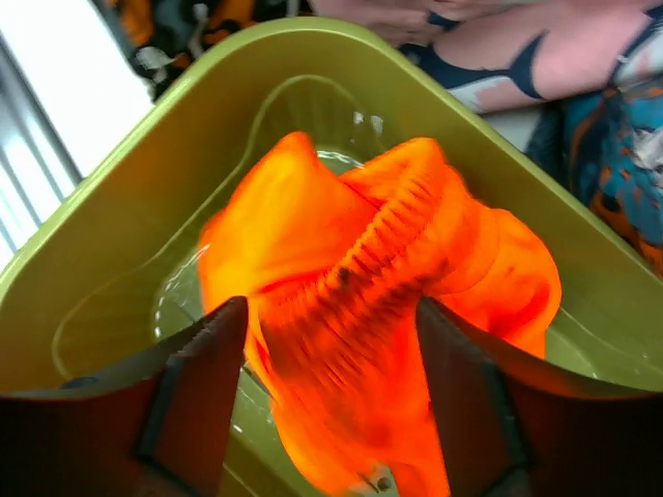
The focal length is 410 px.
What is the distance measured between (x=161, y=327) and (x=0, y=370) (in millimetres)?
139

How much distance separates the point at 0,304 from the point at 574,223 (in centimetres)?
28.3

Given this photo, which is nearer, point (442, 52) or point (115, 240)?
point (115, 240)

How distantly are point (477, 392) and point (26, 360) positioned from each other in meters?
0.235

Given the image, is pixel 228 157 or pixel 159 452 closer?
pixel 159 452

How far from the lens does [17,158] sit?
0.375 metres

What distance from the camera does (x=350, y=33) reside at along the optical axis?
201 mm

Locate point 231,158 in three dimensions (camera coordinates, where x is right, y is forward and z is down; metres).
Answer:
(-0.073, 0.284, -0.066)

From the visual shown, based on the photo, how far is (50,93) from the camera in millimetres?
380

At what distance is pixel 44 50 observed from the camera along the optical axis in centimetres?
38.4

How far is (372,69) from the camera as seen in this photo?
21.2 cm

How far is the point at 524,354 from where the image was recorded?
0.297 feet

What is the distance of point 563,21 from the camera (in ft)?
0.811

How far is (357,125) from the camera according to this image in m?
0.272

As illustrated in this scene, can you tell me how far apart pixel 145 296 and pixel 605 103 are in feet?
1.173

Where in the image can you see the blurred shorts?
(300, 217)

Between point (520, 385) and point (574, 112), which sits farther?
point (574, 112)

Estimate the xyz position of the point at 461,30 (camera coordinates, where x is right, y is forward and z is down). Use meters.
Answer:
(0.085, 0.270, -0.150)
